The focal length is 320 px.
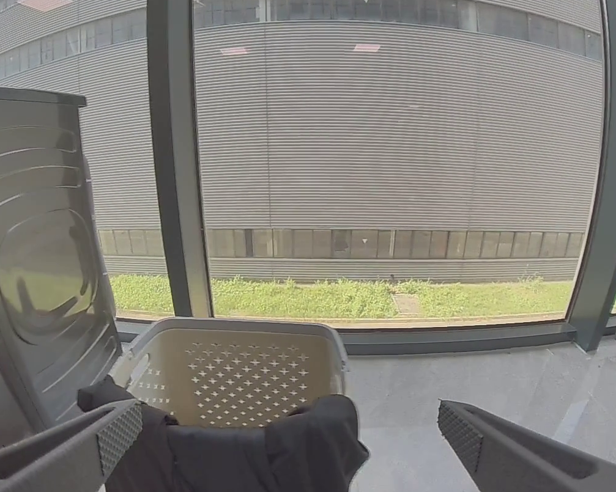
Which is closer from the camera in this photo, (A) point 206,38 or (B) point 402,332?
(A) point 206,38

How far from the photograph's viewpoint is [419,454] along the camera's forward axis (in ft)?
2.222

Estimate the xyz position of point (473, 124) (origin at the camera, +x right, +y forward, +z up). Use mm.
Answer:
(519, 899, 375)

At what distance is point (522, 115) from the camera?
885 millimetres

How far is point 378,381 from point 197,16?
4.082ft

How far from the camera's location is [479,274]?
41.80 inches

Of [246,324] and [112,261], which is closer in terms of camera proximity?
[246,324]

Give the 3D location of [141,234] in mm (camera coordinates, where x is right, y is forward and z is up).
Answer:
(-564, 993, 40)

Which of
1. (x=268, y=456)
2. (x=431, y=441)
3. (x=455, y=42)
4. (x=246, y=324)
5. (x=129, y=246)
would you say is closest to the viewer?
(x=268, y=456)

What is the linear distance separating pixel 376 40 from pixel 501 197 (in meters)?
0.637

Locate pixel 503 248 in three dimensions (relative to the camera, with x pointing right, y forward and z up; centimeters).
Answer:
(69.0, 103.2, -0.9)

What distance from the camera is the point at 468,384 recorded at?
90.7cm

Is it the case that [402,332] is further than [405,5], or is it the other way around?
[402,332]

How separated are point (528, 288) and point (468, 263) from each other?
12.09 inches

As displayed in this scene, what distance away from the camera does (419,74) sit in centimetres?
85.1

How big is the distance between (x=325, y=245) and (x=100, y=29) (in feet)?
3.379

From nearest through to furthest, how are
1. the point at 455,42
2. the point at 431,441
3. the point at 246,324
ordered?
the point at 246,324, the point at 431,441, the point at 455,42

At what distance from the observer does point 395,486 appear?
59.7 cm

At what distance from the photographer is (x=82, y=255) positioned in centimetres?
65.5

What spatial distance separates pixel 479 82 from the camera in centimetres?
85.5

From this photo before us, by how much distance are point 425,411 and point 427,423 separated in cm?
4.5

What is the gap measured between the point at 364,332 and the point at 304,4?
107.5cm

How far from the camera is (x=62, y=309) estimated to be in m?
0.573
